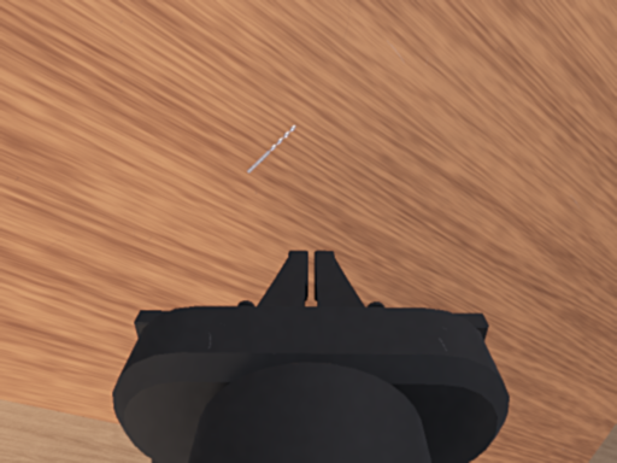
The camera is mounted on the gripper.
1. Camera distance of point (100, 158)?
13.4 in
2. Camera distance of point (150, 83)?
13.2 in
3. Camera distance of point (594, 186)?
21.2 in
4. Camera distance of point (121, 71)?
12.8 in
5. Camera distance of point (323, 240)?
17.0 in
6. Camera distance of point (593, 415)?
27.8 in
